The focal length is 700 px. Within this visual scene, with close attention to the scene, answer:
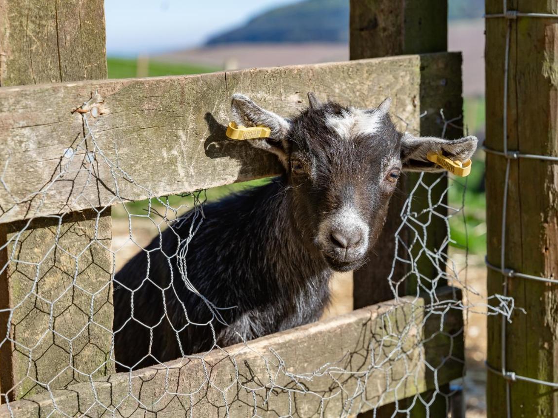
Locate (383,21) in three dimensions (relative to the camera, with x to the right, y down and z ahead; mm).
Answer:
(485, -870, 3248)

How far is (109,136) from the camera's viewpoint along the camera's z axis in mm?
2244

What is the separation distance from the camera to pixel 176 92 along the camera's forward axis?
2.40 meters

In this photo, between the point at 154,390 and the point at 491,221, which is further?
the point at 491,221

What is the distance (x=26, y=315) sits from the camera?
218 centimetres

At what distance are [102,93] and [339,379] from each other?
1577 millimetres

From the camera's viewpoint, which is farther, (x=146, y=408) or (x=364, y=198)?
(x=364, y=198)

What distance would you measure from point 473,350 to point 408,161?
3049 mm

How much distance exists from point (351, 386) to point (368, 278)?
0.66 meters

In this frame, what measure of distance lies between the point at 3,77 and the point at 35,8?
23 cm

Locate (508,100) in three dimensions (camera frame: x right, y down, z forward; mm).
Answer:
(979, -465, 2984)

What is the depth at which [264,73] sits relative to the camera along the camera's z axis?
2.66m

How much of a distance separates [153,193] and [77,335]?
0.53 meters

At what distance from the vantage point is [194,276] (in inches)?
131

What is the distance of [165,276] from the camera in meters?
3.41

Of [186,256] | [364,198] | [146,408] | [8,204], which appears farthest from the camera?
[186,256]

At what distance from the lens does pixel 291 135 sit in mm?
2875

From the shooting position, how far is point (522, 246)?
9.87ft

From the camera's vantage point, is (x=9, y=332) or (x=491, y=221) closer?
(x=9, y=332)

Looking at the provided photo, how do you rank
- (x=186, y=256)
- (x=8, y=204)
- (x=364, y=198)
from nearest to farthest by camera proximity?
(x=8, y=204)
(x=364, y=198)
(x=186, y=256)

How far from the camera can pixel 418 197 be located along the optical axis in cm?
332

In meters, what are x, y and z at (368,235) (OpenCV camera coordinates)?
(0.37, 0.11, 2.89)

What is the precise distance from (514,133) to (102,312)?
6.01 ft
